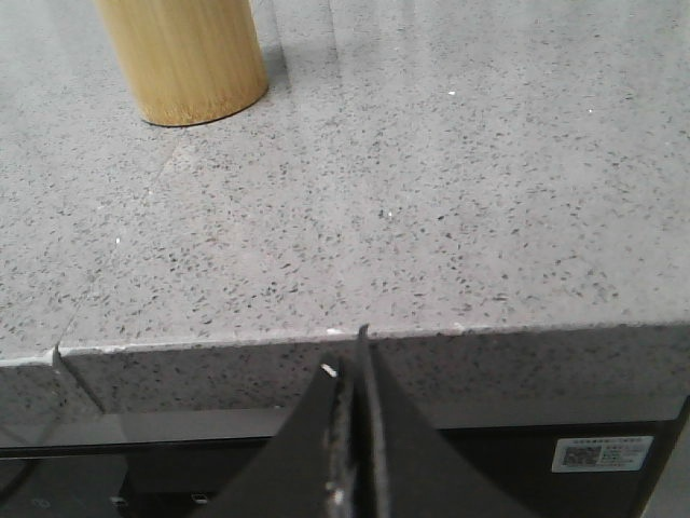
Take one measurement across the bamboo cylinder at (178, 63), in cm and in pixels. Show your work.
Real span ~ 8.0 cm
Endpoints: (120, 63), (264, 63)
Span in the image = 264 - 120 = 144 px
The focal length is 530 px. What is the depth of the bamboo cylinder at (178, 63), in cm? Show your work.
Distance = focal length * real span / span in the image = 530 * 8.0 / 144 = 29.4 cm
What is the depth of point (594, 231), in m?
0.188
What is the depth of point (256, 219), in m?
0.224
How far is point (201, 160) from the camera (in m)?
0.271
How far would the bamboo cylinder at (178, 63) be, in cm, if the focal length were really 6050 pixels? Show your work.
Distance = focal length * real span / span in the image = 6050 * 8.0 / 144 = 336.1 cm
